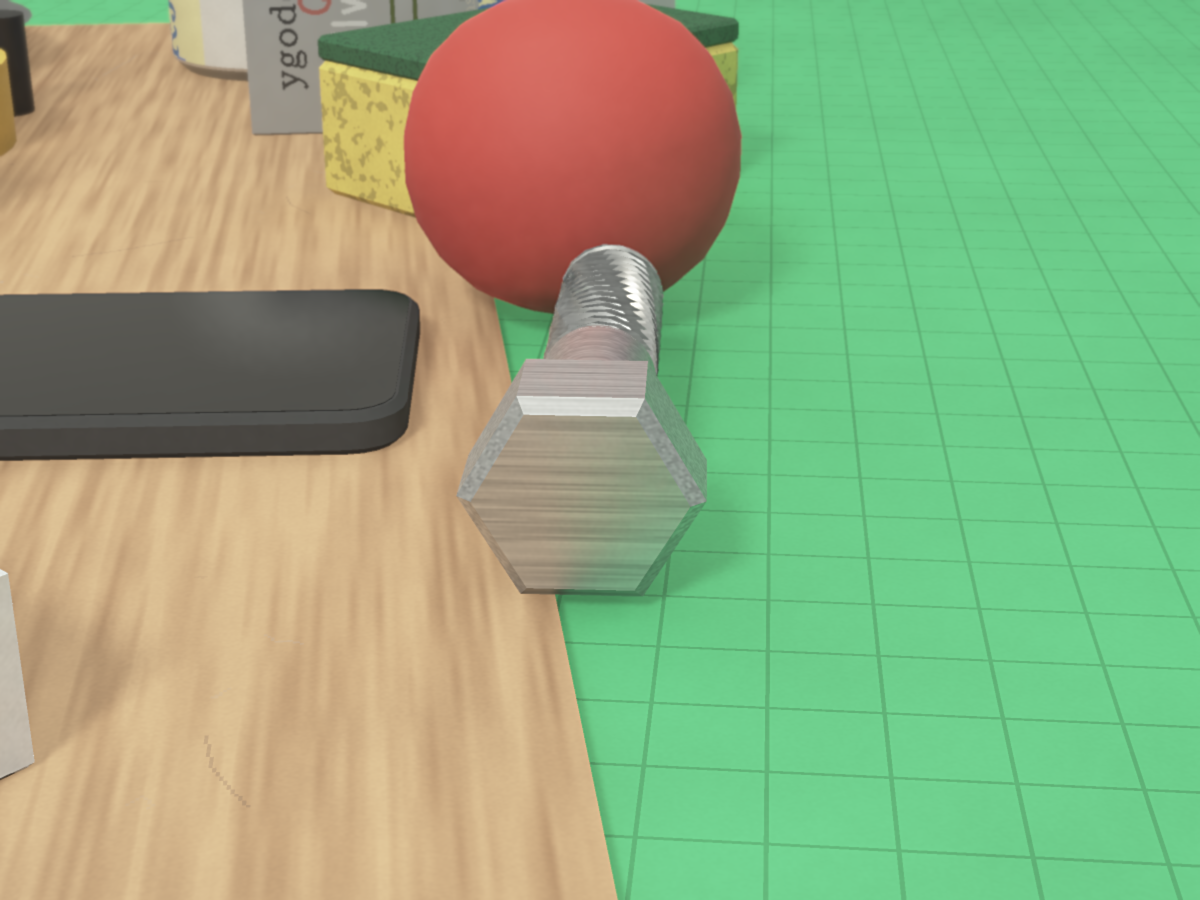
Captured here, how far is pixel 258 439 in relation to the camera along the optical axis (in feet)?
1.031

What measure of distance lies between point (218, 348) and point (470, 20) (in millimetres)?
86

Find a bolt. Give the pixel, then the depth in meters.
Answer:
[589, 444], 0.258 meters

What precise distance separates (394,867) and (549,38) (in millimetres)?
193

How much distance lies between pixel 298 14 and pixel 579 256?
21.3cm

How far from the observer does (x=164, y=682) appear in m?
0.246

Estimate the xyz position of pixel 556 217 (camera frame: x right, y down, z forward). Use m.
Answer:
(-0.008, -0.045, 0.352)

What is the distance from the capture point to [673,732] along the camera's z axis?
24.0 cm

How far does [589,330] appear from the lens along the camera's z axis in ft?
0.989

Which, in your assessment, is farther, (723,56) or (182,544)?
(723,56)

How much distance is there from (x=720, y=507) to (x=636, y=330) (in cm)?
3.3

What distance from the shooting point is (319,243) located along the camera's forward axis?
435 mm

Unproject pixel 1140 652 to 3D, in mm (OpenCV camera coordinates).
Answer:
(76, 29, 259)

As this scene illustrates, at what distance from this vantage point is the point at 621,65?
35.2 cm

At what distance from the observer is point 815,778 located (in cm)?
23.0

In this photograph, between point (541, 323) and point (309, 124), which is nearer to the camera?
point (541, 323)

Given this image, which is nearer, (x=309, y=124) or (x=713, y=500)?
(x=713, y=500)

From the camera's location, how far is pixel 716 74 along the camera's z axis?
0.370m
